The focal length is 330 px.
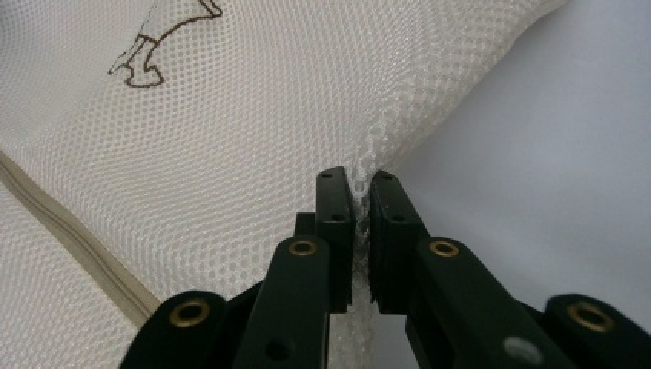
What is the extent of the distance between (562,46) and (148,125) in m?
0.218

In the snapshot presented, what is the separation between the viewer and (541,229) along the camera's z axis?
4.82 inches

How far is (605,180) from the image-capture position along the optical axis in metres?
0.125

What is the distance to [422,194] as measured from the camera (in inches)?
5.49

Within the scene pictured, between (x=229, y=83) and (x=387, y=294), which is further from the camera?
(x=229, y=83)

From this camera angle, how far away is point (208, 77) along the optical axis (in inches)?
7.50

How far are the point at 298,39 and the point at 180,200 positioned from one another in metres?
0.104

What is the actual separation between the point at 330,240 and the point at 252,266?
0.055 meters

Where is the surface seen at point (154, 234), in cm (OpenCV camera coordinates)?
(-7.6, 2.3, 14.9)

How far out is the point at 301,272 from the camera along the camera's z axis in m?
0.064

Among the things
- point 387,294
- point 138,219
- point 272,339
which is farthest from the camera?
point 138,219

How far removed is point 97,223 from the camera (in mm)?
167

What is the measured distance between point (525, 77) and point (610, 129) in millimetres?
41

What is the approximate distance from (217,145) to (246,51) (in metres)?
0.058

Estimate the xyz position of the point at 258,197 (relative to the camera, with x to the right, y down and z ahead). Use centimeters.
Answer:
(-2.9, 0.6, 14.8)

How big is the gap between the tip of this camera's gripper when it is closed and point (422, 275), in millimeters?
50

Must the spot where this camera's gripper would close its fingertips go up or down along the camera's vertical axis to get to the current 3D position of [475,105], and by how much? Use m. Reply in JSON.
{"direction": "up", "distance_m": 0.043}

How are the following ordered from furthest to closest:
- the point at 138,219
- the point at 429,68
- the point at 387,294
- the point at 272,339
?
the point at 138,219 > the point at 429,68 > the point at 387,294 > the point at 272,339

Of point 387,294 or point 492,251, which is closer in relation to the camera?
point 387,294

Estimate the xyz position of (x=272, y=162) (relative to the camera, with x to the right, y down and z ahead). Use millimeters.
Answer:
(-25, -10, 158)

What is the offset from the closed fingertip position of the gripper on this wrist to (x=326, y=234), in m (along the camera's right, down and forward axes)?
(-0.009, 0.005, -0.034)

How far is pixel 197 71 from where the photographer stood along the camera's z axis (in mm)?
193

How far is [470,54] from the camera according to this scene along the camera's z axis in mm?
111

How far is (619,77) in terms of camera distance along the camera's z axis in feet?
0.473

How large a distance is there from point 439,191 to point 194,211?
0.109 metres

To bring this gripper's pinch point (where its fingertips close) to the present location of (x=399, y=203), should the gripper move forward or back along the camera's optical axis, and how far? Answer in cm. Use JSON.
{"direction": "back", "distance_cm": 3.0}

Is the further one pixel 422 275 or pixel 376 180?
pixel 376 180
